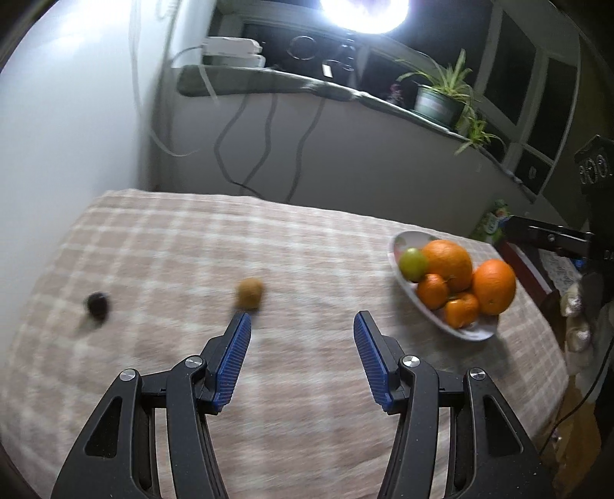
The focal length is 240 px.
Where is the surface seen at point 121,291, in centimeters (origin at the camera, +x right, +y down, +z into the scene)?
(-16.7, 3.4, 16.8)

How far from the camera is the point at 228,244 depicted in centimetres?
24.9

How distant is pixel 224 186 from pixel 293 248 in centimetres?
39.3

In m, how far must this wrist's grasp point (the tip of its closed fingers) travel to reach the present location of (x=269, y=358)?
0.063

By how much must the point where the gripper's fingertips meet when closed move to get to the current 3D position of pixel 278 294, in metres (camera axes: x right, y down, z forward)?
(-0.022, 0.001, 0.086)

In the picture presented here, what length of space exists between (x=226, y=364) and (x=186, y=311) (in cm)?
12.4

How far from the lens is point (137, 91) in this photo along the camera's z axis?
296 mm

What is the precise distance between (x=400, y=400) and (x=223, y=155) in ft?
1.907

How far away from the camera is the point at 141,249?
210 millimetres

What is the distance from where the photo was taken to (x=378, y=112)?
1.645 ft

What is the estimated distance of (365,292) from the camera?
0.244 metres

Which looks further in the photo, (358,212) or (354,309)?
(358,212)

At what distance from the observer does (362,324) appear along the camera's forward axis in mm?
104

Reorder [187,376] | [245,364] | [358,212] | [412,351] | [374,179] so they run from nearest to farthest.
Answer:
[187,376] → [245,364] → [412,351] → [374,179] → [358,212]

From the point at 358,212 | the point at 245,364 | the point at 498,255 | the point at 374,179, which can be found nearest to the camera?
the point at 245,364

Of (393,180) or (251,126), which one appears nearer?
(251,126)

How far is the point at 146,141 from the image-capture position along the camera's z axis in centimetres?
41.1

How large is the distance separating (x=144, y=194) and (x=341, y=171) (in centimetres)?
48.9

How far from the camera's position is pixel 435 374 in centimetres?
6.7

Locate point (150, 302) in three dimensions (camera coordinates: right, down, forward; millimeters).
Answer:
(-133, 41, 172)

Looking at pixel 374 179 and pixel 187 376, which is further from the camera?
pixel 374 179

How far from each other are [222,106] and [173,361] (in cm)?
51.7

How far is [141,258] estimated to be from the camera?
0.203m

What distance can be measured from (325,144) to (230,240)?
415 millimetres

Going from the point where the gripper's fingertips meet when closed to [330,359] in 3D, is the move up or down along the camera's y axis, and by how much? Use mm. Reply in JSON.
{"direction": "down", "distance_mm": 49}

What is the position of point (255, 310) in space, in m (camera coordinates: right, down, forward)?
(-0.041, 0.048, 0.198)

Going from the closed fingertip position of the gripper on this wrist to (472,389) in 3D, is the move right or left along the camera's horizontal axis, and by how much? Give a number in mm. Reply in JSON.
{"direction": "right", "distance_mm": 57}
